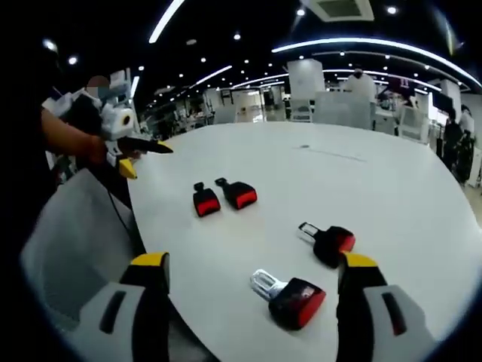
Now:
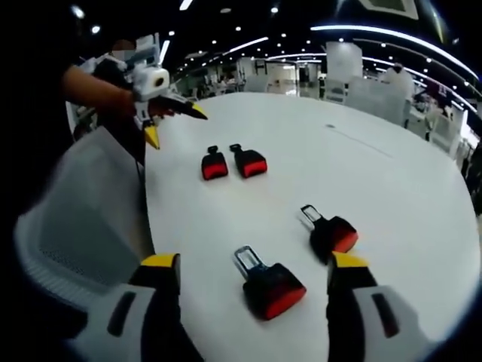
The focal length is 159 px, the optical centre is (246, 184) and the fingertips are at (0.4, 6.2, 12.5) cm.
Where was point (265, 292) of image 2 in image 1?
[290, 305]
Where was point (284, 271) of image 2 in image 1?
[301, 282]
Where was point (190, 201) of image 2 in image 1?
[190, 239]
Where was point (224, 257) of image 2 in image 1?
[240, 285]
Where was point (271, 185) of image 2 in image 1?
[264, 212]
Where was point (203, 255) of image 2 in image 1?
[218, 287]
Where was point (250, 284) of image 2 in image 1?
[273, 303]
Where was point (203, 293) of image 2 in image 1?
[229, 322]
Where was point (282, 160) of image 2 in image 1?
[267, 187]
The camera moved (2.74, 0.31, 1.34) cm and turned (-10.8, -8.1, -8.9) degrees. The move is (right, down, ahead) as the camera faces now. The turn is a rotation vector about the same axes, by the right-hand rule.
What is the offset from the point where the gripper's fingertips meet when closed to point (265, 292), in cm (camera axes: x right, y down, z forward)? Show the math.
Match in image 1: (290, 305)
Lens distortion: too large to triangulate
Estimated depth ~ 11.8 cm
Right of the camera ~ 1.7 cm
Down from the camera ~ 9.6 cm
Offset = (right, down, depth) - fingertips = (1.7, 9.6, 11.8) - (0.4, 6.2, 12.5) = (1.3, 3.4, -0.7) cm
Between the fingers? no
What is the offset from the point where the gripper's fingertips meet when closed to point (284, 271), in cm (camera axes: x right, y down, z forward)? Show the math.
Match in image 1: (301, 282)
Lens distortion: too large to triangulate
Estimated depth ~ 13.4 cm
Right of the camera ~ 3.6 cm
Down from the camera ~ 8.3 cm
Offset = (right, down, depth) - fingertips = (3.6, 8.3, 13.4) - (0.4, 6.2, 12.5) = (3.2, 2.1, 0.9) cm
Between the fingers? no
